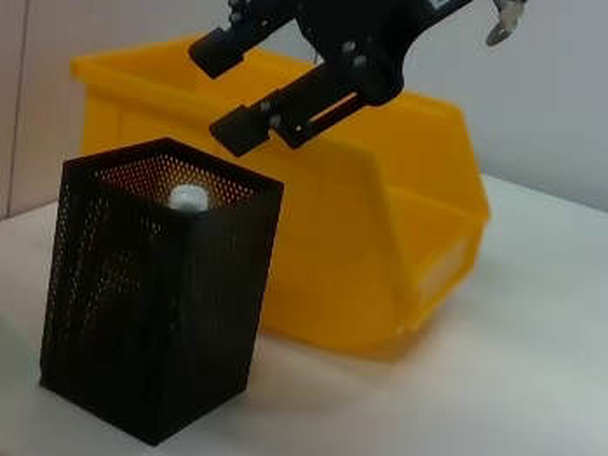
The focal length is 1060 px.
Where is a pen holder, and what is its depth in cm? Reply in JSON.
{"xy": [162, 284], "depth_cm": 44.0}
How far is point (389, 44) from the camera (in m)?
0.417
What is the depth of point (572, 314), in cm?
67.9
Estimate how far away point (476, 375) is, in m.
0.579
